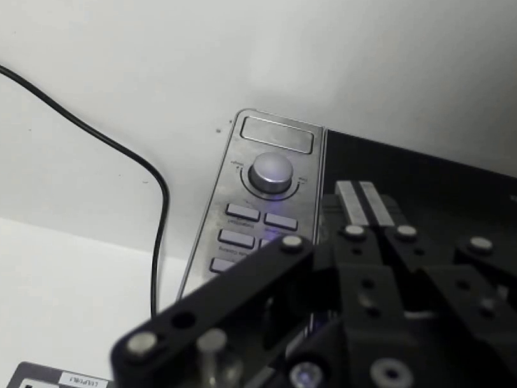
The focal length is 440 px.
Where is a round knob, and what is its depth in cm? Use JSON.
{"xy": [269, 173], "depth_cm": 31.5}
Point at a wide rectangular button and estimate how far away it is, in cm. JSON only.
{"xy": [274, 220], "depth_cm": 29.9}
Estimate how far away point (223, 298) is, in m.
0.10
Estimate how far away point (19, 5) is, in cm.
35.2
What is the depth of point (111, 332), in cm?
52.4
